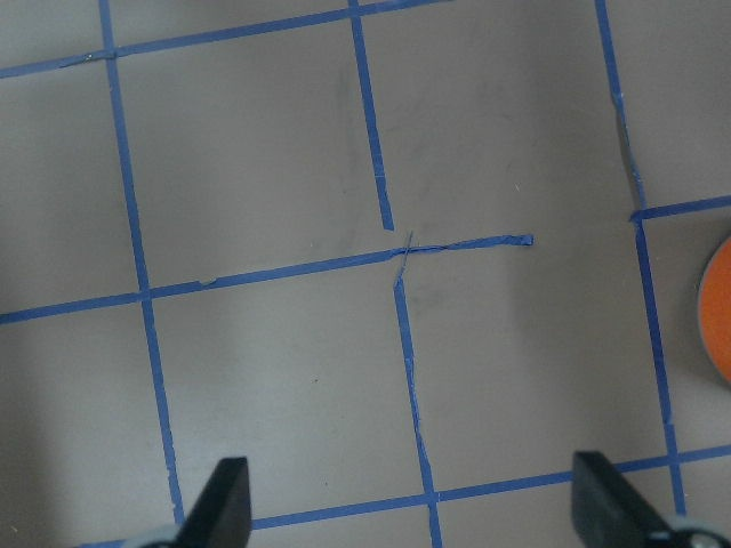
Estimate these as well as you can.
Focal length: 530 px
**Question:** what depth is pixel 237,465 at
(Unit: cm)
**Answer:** ~14.0 centimeters.

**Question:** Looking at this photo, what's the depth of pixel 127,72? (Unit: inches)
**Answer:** ~20.3 inches.

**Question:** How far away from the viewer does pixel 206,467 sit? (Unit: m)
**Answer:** ~0.517 meters.

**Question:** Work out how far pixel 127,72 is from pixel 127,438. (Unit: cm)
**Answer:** ~35.9 centimeters.

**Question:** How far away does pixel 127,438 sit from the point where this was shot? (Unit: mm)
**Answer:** ~518 millimeters.

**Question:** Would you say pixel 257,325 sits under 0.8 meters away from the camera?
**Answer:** Yes.

